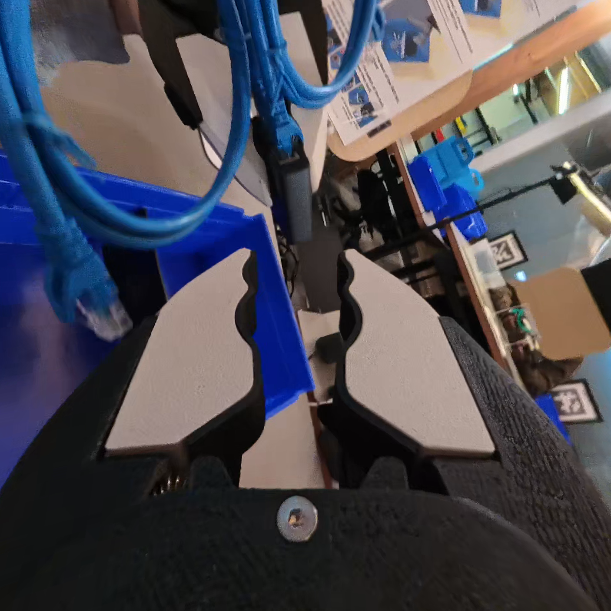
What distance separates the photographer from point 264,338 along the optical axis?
415 mm

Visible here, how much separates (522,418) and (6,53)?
12.8cm

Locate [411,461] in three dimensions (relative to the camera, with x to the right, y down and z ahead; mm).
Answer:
(19, 28, 66)

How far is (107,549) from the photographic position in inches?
1.95

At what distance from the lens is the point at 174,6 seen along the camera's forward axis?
0.519 feet

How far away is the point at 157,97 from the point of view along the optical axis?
0.465 metres

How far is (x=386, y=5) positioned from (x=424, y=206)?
150.8 centimetres

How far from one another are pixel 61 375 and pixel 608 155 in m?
5.150

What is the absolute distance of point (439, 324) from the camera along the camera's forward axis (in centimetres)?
9.3

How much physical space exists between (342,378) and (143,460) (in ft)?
0.135

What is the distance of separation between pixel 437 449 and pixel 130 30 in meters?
0.276

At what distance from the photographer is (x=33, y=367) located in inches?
10.59

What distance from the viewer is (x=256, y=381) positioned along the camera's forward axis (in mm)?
77

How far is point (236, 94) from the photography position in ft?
0.474

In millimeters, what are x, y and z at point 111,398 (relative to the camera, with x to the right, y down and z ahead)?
(-40, 19, 73)

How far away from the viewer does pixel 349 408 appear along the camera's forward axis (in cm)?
7.3

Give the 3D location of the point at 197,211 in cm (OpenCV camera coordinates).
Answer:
(-4.5, -3.9, 14.1)

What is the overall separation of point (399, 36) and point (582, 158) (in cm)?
437.2
